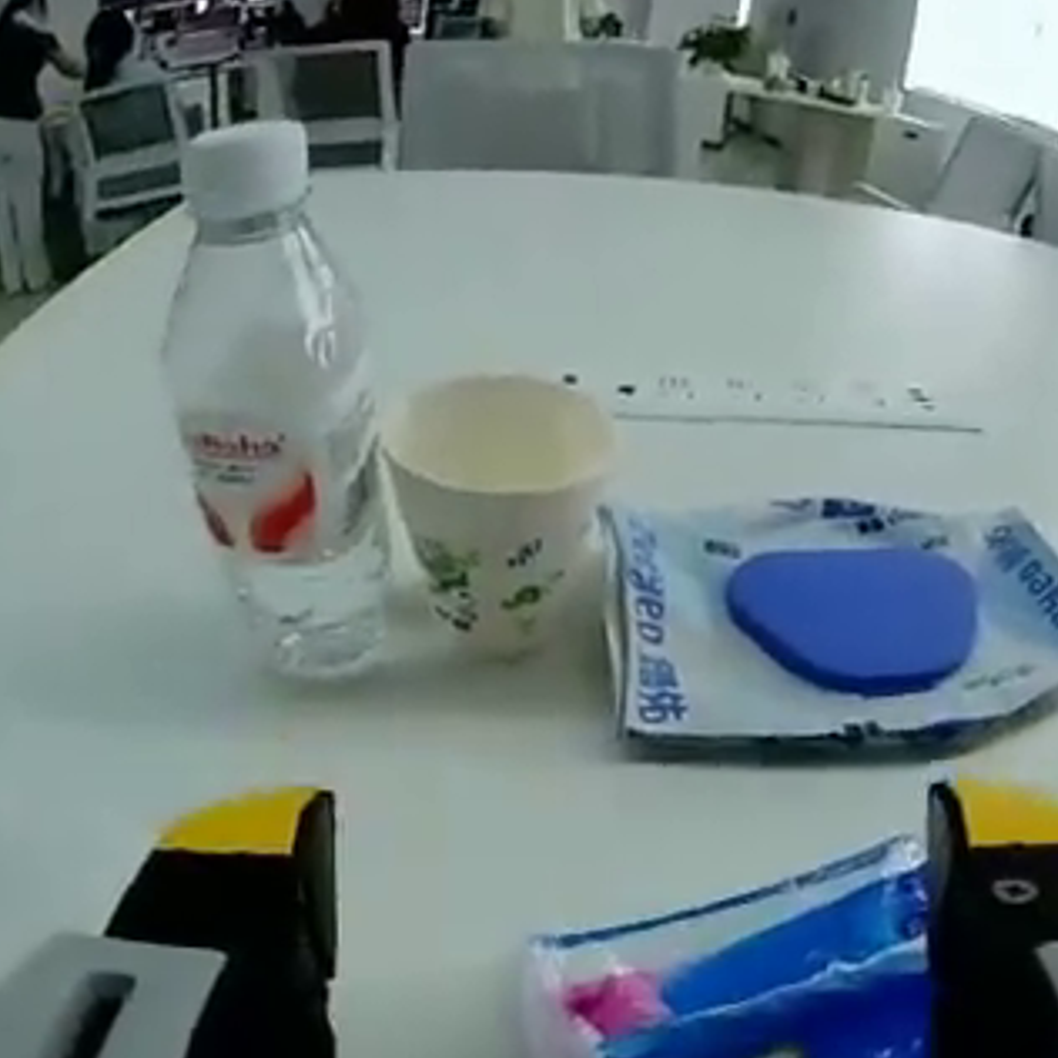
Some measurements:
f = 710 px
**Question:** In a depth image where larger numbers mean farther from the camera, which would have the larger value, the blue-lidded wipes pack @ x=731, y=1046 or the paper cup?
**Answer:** The paper cup.

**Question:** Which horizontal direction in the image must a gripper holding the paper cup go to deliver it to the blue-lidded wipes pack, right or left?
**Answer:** Right.

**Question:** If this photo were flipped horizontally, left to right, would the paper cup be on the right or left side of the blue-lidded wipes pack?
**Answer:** Right.

